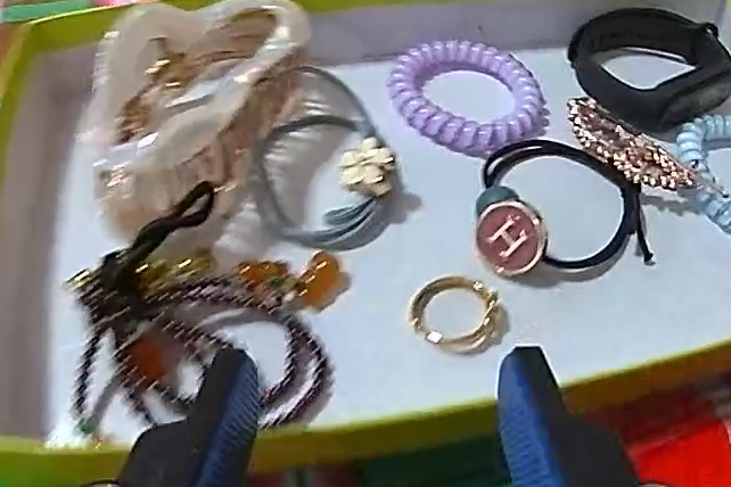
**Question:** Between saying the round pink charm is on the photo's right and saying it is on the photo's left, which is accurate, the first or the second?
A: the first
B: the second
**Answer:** A

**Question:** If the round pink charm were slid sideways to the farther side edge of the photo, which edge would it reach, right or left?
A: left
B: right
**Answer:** A

